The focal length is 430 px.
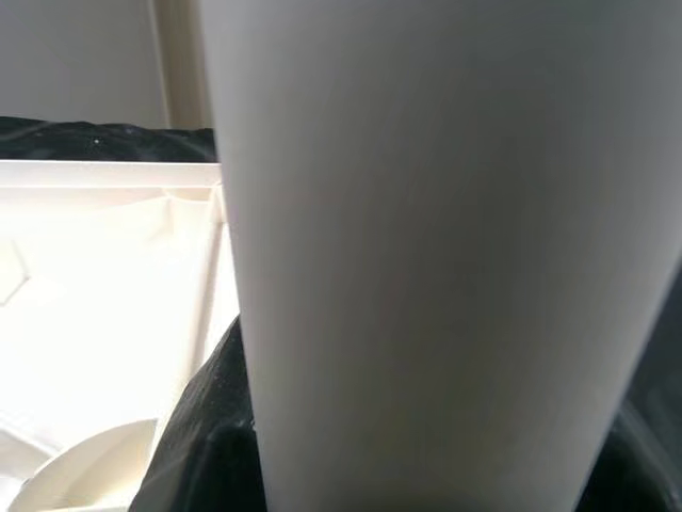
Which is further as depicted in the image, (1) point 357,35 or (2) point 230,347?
(2) point 230,347

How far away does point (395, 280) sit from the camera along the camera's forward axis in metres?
0.046

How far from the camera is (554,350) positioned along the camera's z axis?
0.050m

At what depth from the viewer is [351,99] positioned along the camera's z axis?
0.040m

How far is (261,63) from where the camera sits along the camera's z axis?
1.68 inches

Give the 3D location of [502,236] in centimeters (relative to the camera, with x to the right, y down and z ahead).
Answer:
(1.6, -0.1, 4.3)

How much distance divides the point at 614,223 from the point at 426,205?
0.020 metres

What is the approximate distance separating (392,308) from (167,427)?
0.038m

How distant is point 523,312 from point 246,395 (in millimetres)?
38

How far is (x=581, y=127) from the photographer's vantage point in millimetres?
39

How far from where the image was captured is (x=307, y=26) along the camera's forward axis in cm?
3.9

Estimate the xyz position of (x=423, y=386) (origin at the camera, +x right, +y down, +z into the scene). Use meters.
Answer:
(0.010, 0.016, 0.052)

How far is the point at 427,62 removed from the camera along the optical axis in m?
0.037

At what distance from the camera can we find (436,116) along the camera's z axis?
0.128 feet

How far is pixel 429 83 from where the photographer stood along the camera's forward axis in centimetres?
3.8

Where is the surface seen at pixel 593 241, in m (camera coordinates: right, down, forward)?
(0.026, -0.001, 0.044)

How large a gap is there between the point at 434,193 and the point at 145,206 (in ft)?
0.861

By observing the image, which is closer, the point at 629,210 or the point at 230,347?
the point at 629,210

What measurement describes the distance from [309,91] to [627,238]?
1.44 inches
